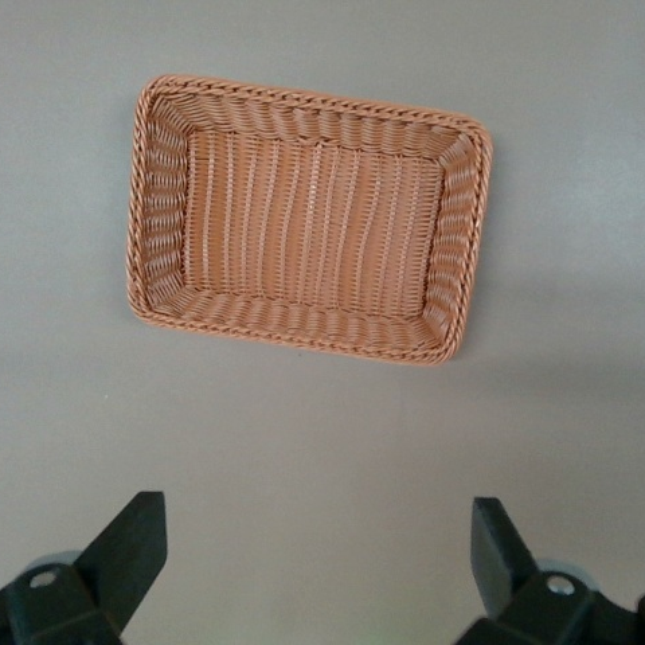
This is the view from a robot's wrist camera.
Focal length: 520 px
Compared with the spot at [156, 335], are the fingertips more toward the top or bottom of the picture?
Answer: bottom
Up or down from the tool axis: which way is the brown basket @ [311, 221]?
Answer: up
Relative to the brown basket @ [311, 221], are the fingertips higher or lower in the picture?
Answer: lower
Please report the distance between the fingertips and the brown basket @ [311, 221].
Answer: about 437mm
